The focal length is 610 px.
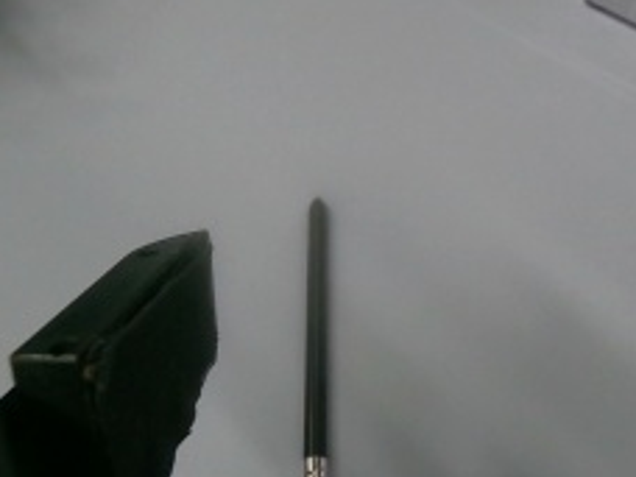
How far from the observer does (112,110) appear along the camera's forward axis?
0.30 meters

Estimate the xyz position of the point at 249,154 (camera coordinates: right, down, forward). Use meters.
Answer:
(-0.029, -0.037, 0.270)

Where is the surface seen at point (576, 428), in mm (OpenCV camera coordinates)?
(82, 61, 185)

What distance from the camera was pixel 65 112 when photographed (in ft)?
0.99

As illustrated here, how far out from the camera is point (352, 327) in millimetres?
218

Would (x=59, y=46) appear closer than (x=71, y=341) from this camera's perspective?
No

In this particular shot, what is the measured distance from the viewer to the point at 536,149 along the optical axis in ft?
0.82

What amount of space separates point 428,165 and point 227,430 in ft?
0.43

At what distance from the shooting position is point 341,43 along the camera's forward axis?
0.30 meters

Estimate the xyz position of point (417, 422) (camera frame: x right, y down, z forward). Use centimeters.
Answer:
(3.2, 6.0, 19.5)

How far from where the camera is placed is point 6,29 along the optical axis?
344 mm

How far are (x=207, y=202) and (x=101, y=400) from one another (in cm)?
19.7

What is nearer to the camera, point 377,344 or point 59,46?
point 377,344

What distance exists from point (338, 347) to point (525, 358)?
65mm

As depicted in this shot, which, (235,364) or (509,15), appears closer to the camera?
(235,364)

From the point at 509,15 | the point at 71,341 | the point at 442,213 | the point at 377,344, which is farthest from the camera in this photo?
the point at 509,15

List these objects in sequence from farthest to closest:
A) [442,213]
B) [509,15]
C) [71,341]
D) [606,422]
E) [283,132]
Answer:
[509,15], [283,132], [442,213], [606,422], [71,341]

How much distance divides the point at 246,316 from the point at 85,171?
10.9 cm

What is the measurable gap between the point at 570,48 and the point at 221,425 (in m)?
0.23

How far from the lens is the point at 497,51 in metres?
0.28

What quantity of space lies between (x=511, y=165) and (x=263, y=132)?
0.11 meters

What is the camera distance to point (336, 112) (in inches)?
10.92

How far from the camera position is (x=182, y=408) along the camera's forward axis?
8.4 cm
